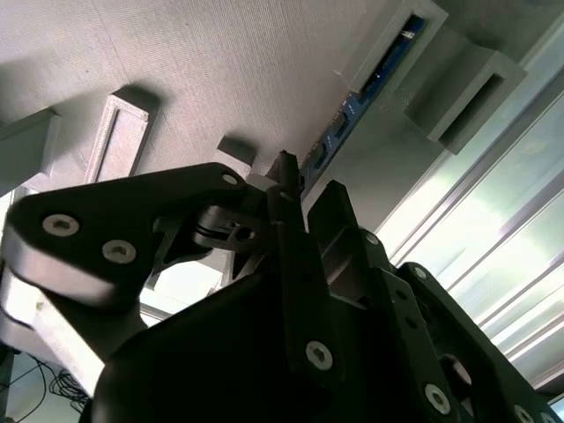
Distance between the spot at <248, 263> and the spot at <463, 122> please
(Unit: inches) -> Approximately 4 inches.
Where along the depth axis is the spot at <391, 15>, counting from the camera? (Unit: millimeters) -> Approximately 114 millimeters.
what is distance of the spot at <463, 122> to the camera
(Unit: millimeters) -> Approximately 128 millimeters.
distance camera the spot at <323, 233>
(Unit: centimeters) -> Approximately 14 centimeters.
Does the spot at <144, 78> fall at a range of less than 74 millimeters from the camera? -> No.
